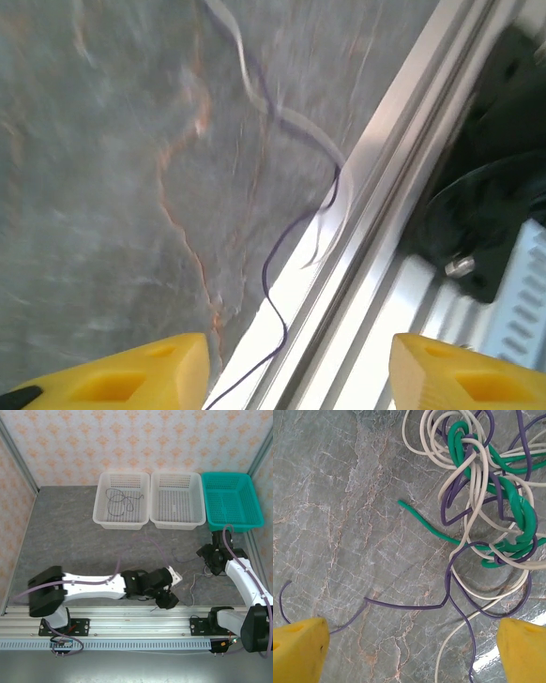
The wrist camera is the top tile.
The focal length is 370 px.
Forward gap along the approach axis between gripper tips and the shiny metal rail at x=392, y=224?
12.0 centimeters.
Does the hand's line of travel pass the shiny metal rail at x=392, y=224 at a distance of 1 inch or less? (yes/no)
No.
